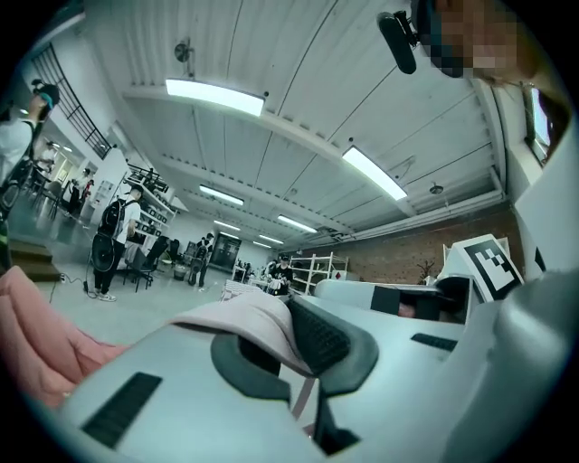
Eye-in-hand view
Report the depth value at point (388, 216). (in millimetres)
Roughly 3101 mm from the viewpoint.
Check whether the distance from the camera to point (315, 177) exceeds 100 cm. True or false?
True
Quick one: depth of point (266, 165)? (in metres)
About 2.58 m.
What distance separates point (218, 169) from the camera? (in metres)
Point (218, 169) sits about 2.95 m away.
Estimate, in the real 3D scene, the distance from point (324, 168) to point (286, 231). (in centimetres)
I'd say 325 cm.
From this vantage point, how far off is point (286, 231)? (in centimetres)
Estimated at 523 cm.
